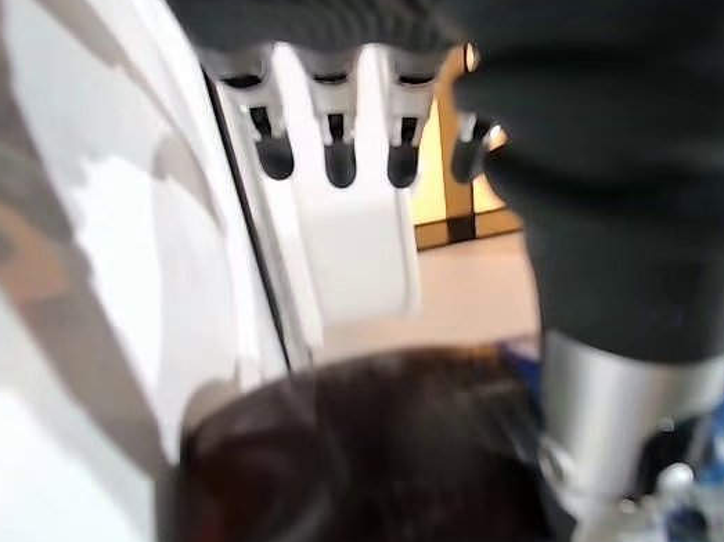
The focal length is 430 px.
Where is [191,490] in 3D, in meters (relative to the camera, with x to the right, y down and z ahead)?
(-0.038, 0.049, 0.095)

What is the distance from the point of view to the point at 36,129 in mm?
75

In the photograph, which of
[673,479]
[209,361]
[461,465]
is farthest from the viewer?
[209,361]

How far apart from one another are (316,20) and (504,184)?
0.140ft

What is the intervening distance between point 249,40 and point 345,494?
0.093 meters

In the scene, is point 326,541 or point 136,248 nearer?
point 326,541

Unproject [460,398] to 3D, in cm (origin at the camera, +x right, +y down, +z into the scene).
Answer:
(2.3, 3.1, 10.0)

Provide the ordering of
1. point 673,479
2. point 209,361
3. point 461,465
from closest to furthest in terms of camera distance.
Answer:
1. point 673,479
2. point 461,465
3. point 209,361

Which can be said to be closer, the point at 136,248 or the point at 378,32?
the point at 378,32

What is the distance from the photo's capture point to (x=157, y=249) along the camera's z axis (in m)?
0.120

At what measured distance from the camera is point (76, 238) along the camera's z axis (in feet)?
0.263

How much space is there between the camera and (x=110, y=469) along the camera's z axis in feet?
0.244

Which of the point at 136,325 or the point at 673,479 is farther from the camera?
the point at 136,325

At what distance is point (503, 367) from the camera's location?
104 mm

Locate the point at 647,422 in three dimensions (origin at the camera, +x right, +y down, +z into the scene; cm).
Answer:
(4.5, 2.4, 6.5)

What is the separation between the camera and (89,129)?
9.5 cm

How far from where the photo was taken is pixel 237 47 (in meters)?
0.092

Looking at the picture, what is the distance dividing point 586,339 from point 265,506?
0.072 metres

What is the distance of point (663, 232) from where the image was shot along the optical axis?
0.052 m

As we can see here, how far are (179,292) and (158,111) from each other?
2.49 inches

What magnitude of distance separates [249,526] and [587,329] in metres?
0.076

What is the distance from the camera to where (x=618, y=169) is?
52mm

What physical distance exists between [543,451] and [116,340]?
0.085 metres
